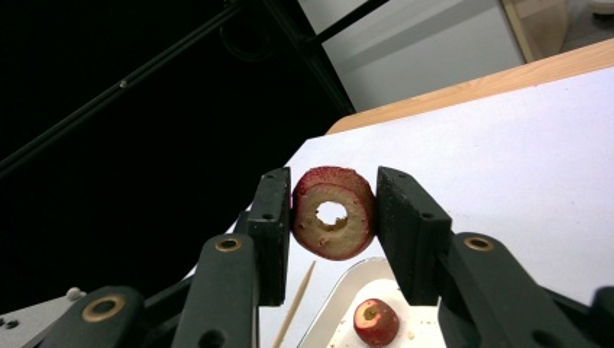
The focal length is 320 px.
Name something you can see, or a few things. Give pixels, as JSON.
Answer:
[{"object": "ring-shaped fruit slice", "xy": [333, 222]}]

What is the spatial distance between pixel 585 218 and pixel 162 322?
9.35 inches

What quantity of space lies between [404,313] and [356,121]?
0.424m

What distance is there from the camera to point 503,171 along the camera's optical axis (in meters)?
0.260

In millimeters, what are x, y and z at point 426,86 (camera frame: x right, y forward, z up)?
(609, 1593, 443)

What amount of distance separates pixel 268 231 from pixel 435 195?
9.91 inches

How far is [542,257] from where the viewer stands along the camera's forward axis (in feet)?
0.621

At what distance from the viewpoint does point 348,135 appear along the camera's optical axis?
1.770 ft

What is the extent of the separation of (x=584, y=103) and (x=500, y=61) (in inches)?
51.07

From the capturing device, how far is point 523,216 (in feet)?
0.713

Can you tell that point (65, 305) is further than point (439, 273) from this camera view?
Yes

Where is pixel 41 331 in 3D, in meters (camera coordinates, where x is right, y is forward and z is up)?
(-0.120, 0.142, -0.071)

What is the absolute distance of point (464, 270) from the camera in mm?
62

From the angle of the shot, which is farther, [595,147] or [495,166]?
[495,166]

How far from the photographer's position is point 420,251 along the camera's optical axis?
7.3 centimetres

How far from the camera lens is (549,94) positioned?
29.5 centimetres

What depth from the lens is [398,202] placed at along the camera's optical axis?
0.083 m
